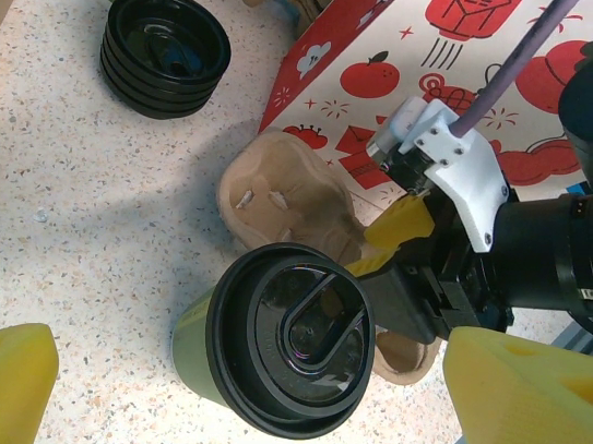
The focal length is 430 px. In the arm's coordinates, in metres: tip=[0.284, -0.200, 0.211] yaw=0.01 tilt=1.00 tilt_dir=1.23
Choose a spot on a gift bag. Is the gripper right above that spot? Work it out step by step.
Gift bag: pixel (463, 28)
Going straight down, the gripper lands at: (96, 372)
Gap right in the picture ≈ 0.152 m
Gap up in the picture ≈ 0.185 m
Picture right, in the arm's axes = (cos(yaw), sin(yaw)) = (cos(0.01), sin(0.01)) = (1.000, 0.010)
Picture up, in the arm's axes = (-sin(yaw), cos(yaw)) = (-0.010, 1.000)
Move = gap right × picture right + gap up × picture up = 0.152 × (1.000, 0.010) + 0.185 × (-0.010, 1.000) = (0.150, 0.187) m
Target = tip + move = (0.284, -0.200) + (0.150, 0.187) = (0.434, -0.013) m
Distance to move = √(0.150² + 0.187²) = 0.240 m
Lined up (within 0.02 m)? 0.240 ≥ 0.02, so no
